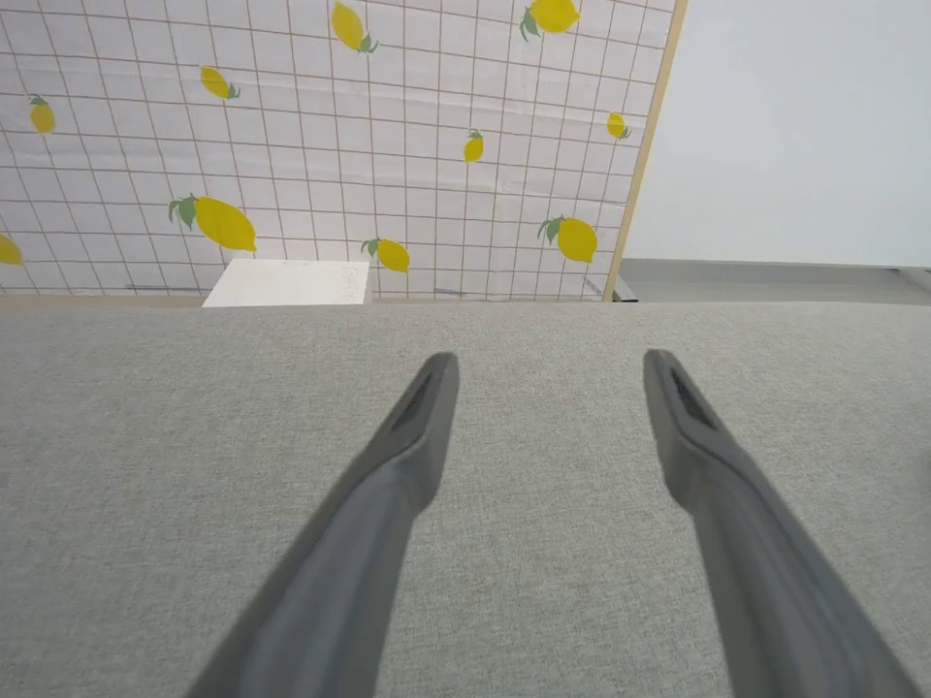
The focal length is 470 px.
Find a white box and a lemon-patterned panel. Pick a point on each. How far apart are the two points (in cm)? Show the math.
White box: at (290, 283), depth ≈ 73.9 cm
Lemon-patterned panel: at (283, 136), depth ≈ 67.6 cm
Offset in the image plane ≈ 20.9 cm
Depth offset = 73.9 - 67.6 = 6.3 cm
Total distance = √(offset in the image plane² + depth offset²) = √(20.9² + 6.3²) = 21.8 cm
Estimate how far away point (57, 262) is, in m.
0.706
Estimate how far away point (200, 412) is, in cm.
23.7
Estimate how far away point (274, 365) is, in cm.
27.6
